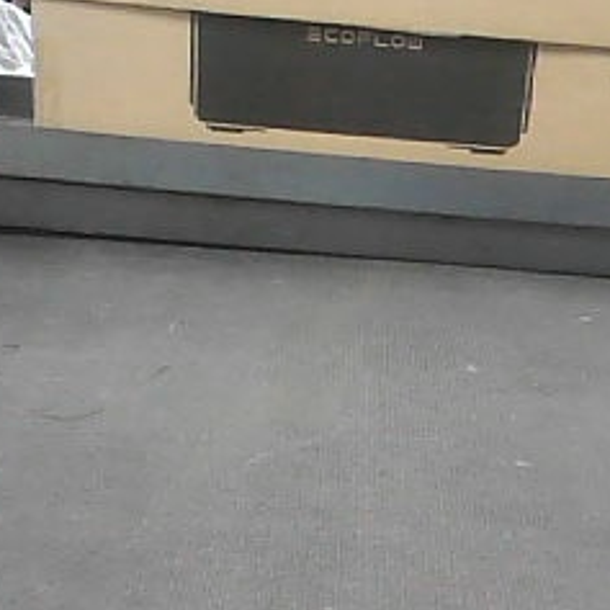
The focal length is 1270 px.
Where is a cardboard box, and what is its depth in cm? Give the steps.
Location: (312, 86)
Edges: (349, 156), (359, 28)
Size in pixels = sqrt((359 - 349)^2 + (156 - 28)^2) = 128 px
True size ≈ 8.7 cm
Depth = focal length * true size / size in pixels = 1270 * 8.7 / 128 = 86.3 cm
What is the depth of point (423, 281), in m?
0.915
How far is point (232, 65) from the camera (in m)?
0.888
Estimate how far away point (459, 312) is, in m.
0.876
